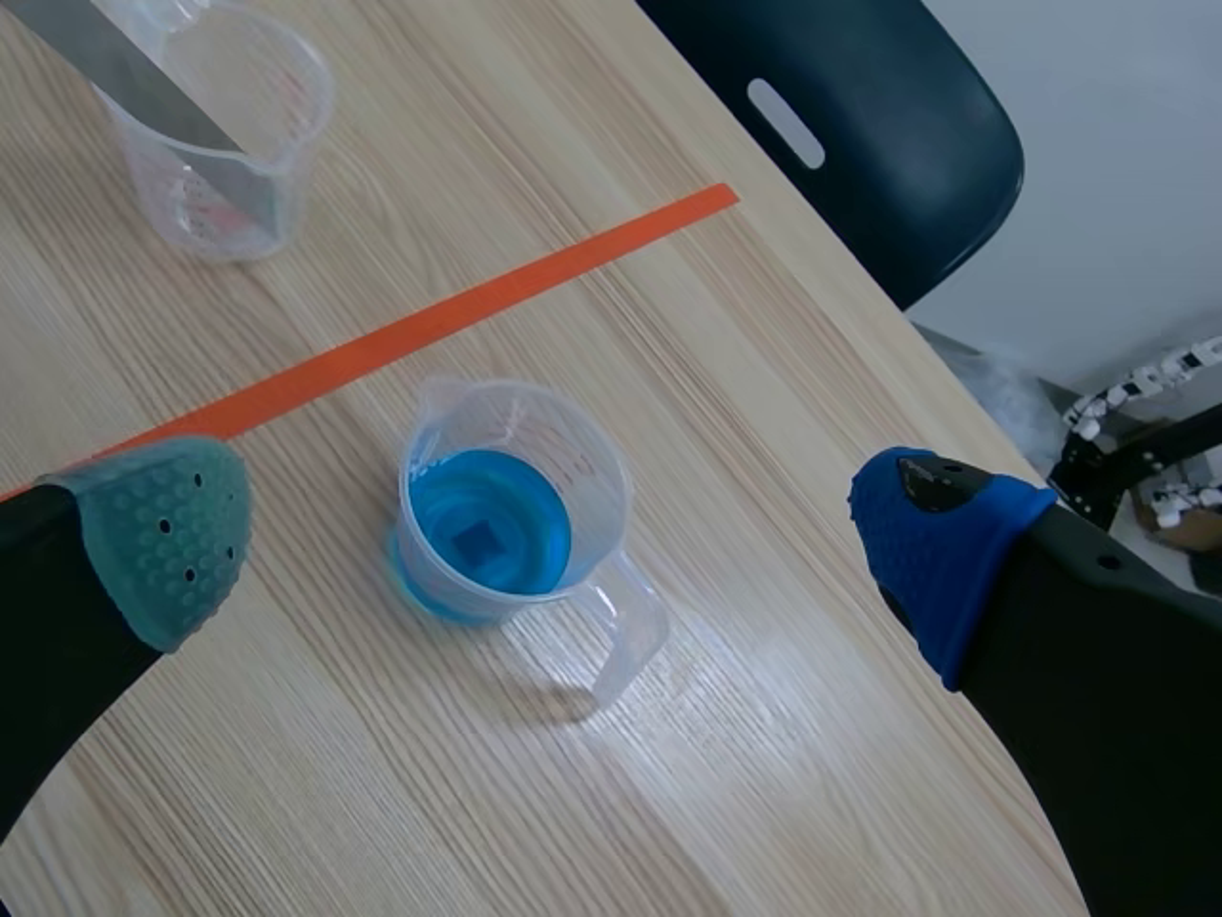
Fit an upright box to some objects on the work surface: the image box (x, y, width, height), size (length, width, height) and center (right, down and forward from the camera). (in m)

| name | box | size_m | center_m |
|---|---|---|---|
| clear plastic measuring cup | [397, 380, 271, 325] | [0.174, 0.096, 0.086] | [-0.042, 0.036, 0.334] |

